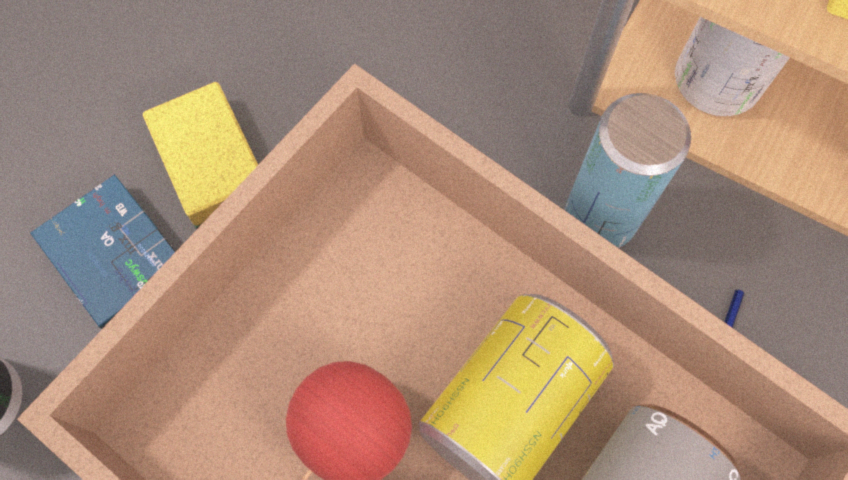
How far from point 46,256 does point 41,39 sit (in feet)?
0.596

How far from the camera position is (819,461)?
1.743ft

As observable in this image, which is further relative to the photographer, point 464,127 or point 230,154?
point 464,127

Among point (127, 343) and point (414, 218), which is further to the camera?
point (414, 218)

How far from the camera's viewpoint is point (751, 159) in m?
0.620

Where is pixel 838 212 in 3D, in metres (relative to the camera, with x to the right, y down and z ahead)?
(0.294, -0.020, 0.605)

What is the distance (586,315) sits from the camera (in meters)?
0.584

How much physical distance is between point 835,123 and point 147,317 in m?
0.503

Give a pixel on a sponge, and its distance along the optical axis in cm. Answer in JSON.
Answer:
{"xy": [201, 149], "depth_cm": 59.8}

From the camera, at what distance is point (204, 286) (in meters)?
0.557

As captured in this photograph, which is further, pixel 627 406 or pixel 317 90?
pixel 317 90

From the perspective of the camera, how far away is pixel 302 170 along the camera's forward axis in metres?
0.574

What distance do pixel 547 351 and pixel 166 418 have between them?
253 millimetres

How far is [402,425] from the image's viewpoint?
501 millimetres

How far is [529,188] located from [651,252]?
0.400 ft

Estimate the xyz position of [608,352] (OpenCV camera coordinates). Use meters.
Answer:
(0.111, 0.068, 0.514)

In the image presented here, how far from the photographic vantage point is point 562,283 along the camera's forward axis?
0.592 meters

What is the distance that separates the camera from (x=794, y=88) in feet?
2.101

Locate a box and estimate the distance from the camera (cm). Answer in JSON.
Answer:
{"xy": [104, 248], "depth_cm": 57.7}
